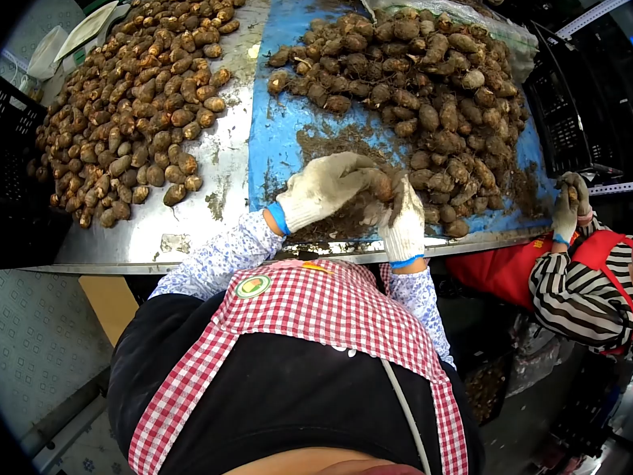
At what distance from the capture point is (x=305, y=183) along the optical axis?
31.6 centimetres

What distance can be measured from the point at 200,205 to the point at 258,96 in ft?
0.918

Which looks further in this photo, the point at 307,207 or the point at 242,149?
the point at 242,149

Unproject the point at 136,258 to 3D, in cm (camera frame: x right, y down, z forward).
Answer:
(-42.1, 4.9, 46.5)

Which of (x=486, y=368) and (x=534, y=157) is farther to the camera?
(x=486, y=368)

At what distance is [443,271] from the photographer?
1053 mm

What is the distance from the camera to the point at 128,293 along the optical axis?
2.046ft

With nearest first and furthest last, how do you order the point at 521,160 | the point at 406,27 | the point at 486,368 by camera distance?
the point at 406,27 → the point at 521,160 → the point at 486,368

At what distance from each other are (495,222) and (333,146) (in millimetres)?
485

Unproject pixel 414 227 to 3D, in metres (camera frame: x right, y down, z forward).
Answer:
(0.137, -0.015, 0.331)

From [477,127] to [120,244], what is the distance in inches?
33.36

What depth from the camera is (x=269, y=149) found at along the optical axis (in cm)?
49.8

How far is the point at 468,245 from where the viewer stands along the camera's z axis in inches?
20.36

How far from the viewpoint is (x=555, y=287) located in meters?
0.381

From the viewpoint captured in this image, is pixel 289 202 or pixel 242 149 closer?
pixel 289 202

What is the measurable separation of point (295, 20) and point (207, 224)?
0.608 metres

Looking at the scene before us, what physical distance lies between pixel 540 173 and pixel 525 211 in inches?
7.81

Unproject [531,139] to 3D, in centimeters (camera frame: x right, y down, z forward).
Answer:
(74.8, -34.7, 56.9)

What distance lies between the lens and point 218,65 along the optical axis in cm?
49.2

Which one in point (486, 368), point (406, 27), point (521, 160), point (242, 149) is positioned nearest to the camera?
point (406, 27)

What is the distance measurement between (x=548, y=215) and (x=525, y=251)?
21.8 cm

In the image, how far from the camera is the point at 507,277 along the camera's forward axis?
1.945 ft

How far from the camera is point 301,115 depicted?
0.507m
